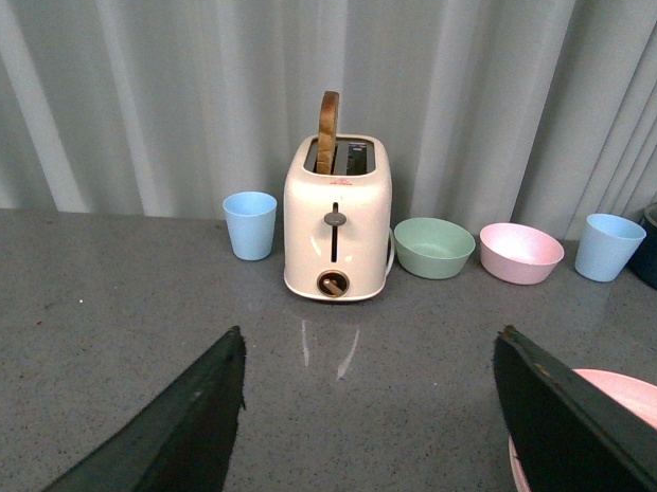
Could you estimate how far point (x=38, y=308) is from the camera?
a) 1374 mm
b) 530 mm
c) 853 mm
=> b)
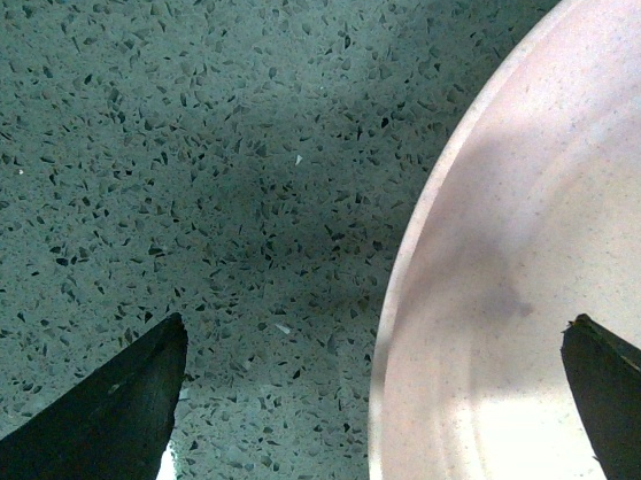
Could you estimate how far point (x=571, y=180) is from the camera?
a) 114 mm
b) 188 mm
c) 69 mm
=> a)
